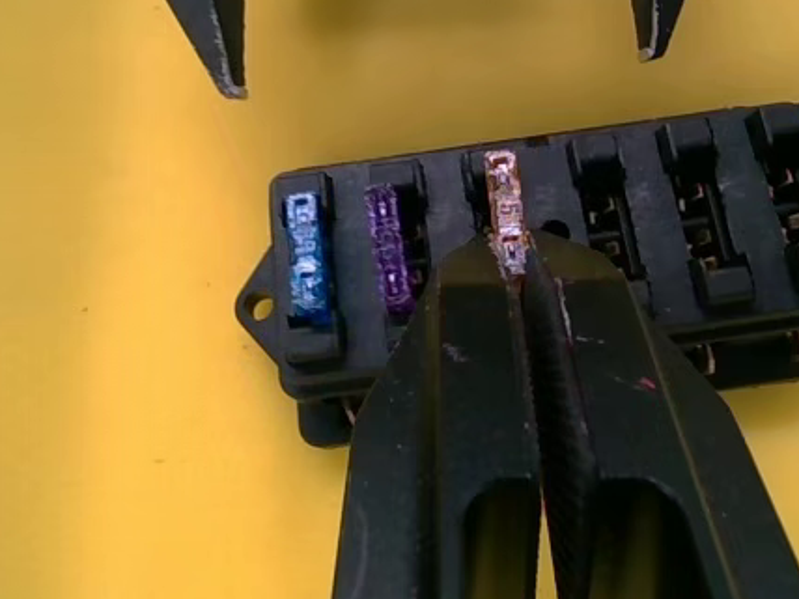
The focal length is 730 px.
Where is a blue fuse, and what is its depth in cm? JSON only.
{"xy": [303, 211], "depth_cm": 11.3}
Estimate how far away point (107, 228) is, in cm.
14.0
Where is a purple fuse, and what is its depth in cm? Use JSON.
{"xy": [381, 196], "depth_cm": 11.3}
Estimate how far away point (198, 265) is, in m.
0.138
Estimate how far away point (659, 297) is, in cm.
11.2
